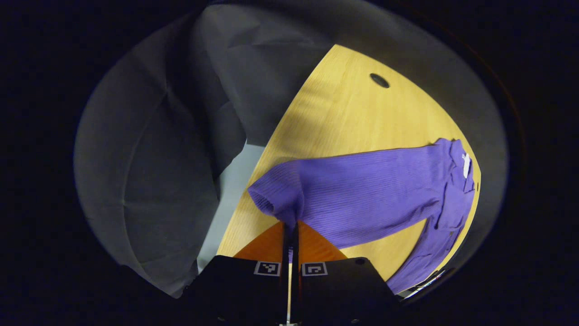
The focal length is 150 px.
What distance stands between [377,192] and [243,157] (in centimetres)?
78.8

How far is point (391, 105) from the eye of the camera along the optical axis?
217mm

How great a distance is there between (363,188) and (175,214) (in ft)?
1.751

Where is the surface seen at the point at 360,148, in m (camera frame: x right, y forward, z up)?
(0.102, 0.187, 0.028)

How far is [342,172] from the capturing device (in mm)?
172

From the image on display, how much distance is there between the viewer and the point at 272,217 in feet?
0.490

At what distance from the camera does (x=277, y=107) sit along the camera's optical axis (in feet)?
1.857

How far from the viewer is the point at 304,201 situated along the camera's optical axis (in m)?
0.156

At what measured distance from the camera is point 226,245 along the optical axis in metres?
0.137

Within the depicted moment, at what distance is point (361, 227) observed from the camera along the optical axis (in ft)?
0.520

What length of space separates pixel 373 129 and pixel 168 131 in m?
0.500

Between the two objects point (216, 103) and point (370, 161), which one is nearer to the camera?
point (370, 161)

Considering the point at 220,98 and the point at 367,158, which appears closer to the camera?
the point at 367,158

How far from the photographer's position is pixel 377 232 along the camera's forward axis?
0.159 metres

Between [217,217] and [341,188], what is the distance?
0.873 meters

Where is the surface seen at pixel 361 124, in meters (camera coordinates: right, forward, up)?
(0.113, 0.196, 0.073)

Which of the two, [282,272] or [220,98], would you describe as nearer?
[282,272]
